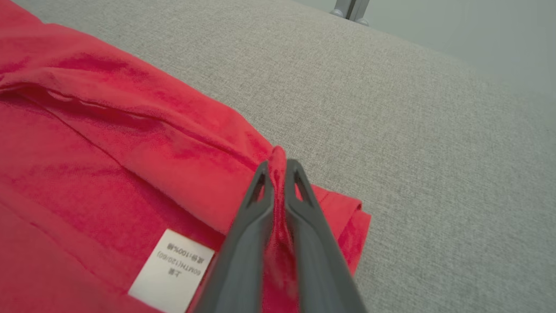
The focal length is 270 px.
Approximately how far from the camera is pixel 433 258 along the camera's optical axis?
15.7cm

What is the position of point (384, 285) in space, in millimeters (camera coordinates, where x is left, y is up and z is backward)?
(-57, -69, -146)

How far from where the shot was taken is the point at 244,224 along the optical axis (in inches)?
2.95

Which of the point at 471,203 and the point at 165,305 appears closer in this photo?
the point at 165,305

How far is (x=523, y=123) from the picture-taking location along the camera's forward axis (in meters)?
0.262

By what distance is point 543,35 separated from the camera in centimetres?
54.1

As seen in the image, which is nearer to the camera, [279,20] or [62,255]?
[62,255]

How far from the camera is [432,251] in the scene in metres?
0.160

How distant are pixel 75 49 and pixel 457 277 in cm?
28.2

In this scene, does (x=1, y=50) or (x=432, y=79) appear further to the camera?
(x=432, y=79)

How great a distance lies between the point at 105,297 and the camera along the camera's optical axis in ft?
0.376

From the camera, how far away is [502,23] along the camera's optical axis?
1.842 feet

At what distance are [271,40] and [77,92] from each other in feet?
0.590

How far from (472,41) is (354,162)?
641mm

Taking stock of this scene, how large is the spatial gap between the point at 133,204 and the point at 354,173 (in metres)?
0.138

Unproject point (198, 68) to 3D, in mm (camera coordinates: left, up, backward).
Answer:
(67, 74, -220)

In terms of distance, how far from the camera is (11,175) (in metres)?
0.142

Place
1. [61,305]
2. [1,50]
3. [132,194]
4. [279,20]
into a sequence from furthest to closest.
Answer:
1. [279,20]
2. [1,50]
3. [132,194]
4. [61,305]

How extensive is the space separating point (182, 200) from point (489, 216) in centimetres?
19.8

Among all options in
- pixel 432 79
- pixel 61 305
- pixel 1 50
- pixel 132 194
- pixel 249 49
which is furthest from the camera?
pixel 432 79

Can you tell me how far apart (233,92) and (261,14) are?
0.495 ft

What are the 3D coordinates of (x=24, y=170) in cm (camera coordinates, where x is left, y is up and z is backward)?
(14.7, -0.8, -14.5)

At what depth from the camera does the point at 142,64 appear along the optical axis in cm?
17.4
